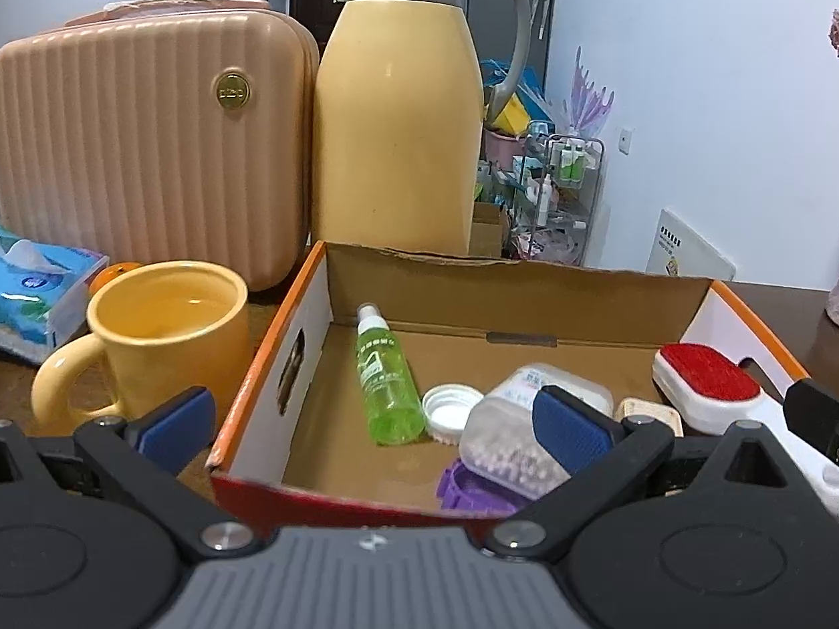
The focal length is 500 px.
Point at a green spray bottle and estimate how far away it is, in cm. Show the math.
Location: (388, 384)
Endpoints: (358, 380), (410, 368)
Size in pixels = √((410 - 358)² + (380 - 368)²) = 53 px
Real size ≈ 3.1 cm
Distance = focal length × real size / size in pixels = 500 × 3.1 / 53 = 29.2 cm
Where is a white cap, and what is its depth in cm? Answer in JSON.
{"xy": [451, 410], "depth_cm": 28.5}
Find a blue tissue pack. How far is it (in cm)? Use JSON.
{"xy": [13, 300], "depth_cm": 28.0}
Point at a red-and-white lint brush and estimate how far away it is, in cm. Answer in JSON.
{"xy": [708, 390], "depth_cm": 24.1}
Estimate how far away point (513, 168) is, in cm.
231.5
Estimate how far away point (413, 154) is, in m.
0.359
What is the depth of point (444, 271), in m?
0.366
